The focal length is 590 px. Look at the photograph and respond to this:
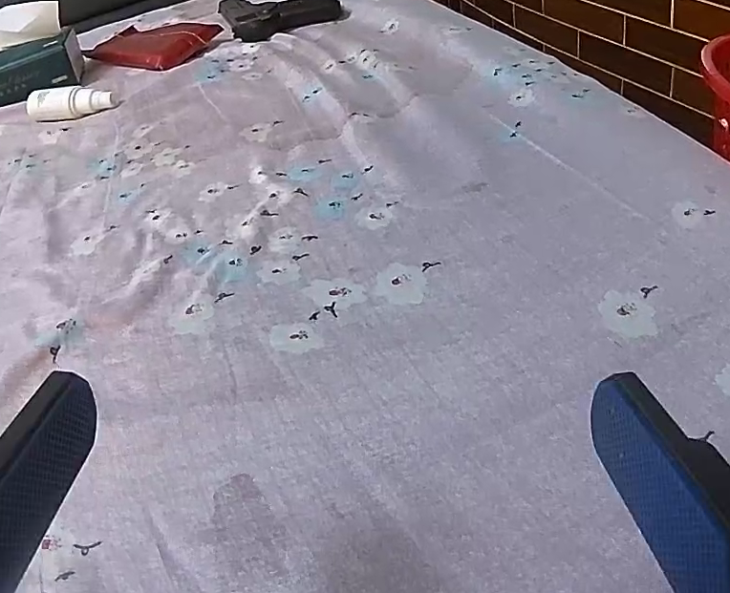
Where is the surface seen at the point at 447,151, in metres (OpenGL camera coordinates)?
(0.048, 0.083, -0.329)

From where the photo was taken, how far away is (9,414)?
0.693 ft

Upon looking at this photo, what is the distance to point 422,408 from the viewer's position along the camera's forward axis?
0.660ft

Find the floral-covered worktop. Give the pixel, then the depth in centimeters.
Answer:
(254, 240), 28.9 centimeters

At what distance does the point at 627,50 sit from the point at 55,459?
2.998ft

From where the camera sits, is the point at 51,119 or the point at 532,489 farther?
the point at 51,119

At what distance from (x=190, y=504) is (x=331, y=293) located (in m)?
0.11

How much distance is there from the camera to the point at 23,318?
25.9cm

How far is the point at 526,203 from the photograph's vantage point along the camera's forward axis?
0.28 meters

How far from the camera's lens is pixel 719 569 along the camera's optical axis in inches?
2.43

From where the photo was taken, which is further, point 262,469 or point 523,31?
point 523,31

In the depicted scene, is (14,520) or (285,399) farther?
(285,399)

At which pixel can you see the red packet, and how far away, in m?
(157, 44), 0.534 m

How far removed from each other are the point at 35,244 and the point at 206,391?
0.574 feet

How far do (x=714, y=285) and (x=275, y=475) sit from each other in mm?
187

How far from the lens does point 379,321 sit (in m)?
0.24

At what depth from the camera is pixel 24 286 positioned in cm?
27.9

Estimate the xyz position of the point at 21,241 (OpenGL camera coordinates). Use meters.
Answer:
(-0.211, 0.028, -0.315)

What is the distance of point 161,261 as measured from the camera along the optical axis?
0.934ft
